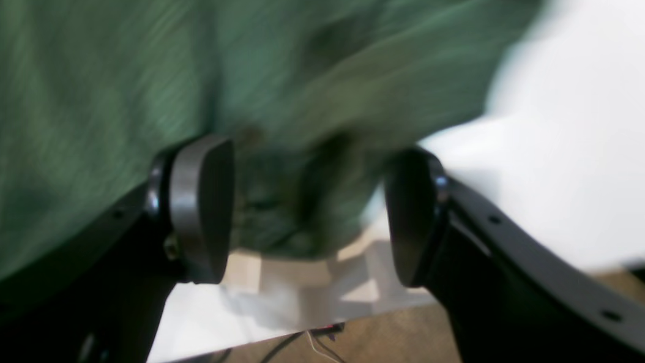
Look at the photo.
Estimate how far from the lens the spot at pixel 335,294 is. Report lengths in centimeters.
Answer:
It's roughly 15 cm from the lens.
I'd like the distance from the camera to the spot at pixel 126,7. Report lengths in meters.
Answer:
It's roughly 0.12 m from the lens.
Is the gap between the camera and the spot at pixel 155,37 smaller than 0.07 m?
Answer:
no
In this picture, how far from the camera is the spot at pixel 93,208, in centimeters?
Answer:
Approximately 14 cm.
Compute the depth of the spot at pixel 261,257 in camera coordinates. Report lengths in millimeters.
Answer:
The spot at pixel 261,257 sits about 151 mm away.
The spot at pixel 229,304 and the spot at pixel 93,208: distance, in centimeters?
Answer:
It comes to 8 cm.
